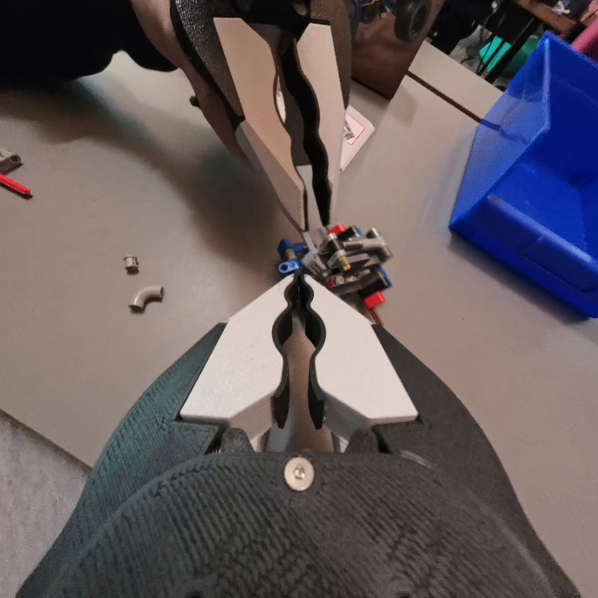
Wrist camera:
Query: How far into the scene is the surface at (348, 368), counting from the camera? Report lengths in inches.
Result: 3.0
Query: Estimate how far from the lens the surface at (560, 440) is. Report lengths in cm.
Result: 19.9
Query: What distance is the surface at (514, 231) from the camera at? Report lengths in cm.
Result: 22.5
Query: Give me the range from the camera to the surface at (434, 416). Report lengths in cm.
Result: 6.4
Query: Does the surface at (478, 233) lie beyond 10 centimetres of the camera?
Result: Yes.
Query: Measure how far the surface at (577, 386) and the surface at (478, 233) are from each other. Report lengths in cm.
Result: 16.4
